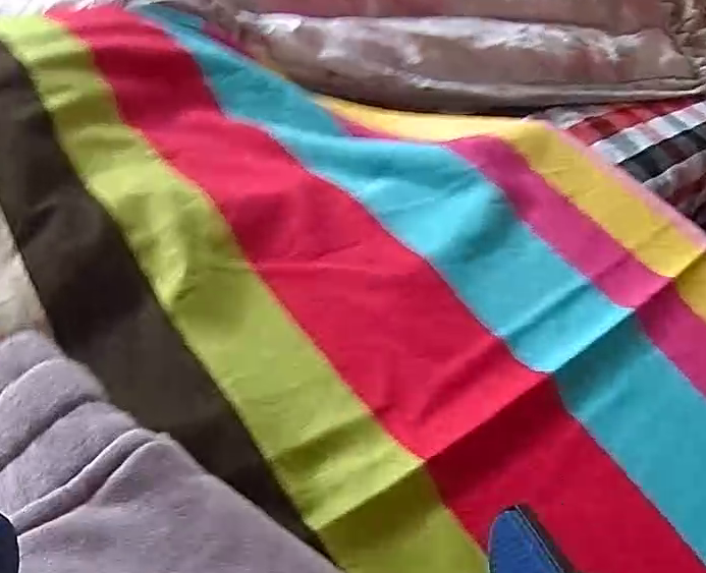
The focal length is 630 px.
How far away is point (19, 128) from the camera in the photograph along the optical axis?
0.291 m

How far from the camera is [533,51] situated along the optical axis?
807 millimetres

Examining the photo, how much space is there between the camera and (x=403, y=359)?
0.241 metres

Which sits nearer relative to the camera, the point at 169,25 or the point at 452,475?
the point at 452,475

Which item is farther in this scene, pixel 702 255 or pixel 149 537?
pixel 702 255

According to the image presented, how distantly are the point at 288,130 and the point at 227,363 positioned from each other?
16.5 centimetres

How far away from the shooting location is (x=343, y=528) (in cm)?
19.1

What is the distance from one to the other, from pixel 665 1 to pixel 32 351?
1.218 meters

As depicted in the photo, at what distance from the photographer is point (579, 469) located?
217 millimetres

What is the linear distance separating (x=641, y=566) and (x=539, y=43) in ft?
2.571

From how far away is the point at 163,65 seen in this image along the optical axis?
0.377 metres

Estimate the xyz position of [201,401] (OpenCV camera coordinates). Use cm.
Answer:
(-5.3, 4.1, 21.5)

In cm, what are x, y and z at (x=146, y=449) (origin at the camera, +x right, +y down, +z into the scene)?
(-4.9, 3.9, 14.0)

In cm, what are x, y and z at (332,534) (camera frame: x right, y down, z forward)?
(-0.5, 7.9, 18.9)

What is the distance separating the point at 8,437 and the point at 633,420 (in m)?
0.226

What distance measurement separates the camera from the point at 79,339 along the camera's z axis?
0.734 ft

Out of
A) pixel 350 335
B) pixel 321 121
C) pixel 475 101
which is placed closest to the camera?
pixel 350 335

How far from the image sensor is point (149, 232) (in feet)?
0.853

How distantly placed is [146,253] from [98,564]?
15.6cm

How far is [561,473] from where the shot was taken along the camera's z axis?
21.5 centimetres

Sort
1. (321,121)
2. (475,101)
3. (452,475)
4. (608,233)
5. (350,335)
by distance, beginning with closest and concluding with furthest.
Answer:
(452,475), (350,335), (608,233), (321,121), (475,101)

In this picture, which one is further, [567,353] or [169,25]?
[169,25]

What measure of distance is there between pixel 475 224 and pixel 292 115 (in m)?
0.145
